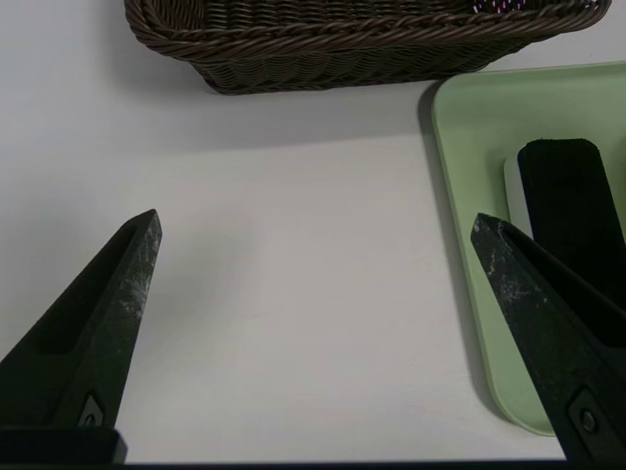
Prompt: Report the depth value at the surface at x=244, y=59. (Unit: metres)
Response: It's roughly 0.252 metres from the lens.

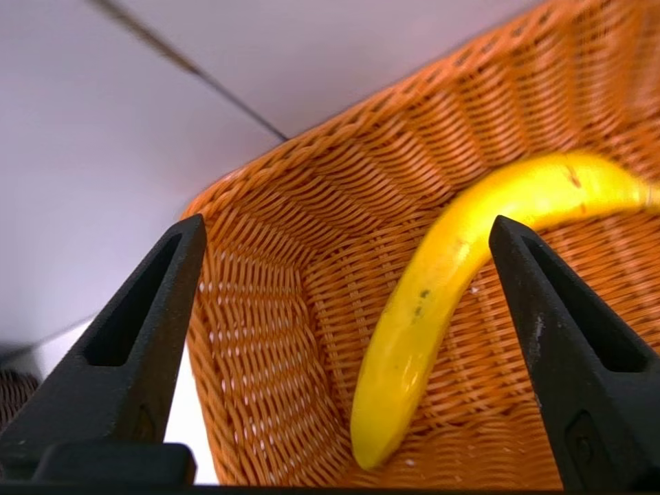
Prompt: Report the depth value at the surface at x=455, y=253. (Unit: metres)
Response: It's roughly 0.231 metres from the lens.

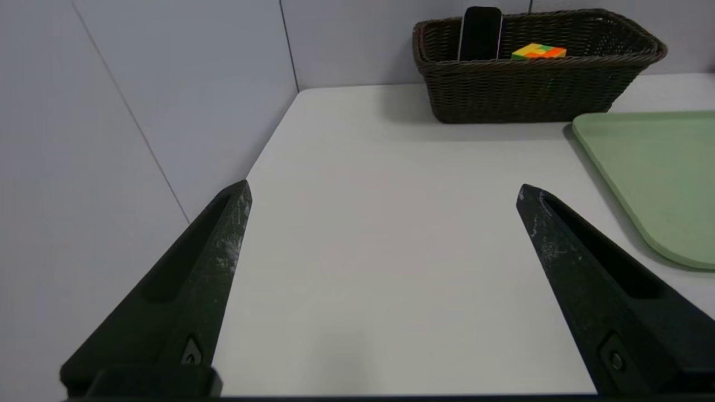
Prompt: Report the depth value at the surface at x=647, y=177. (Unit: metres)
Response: It's roughly 0.384 metres from the lens.

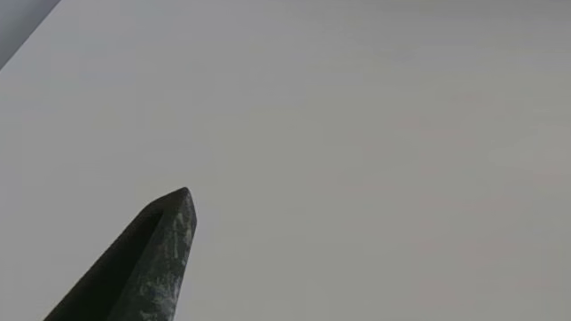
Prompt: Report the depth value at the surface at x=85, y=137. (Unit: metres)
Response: It's roughly 0.312 metres from the lens.

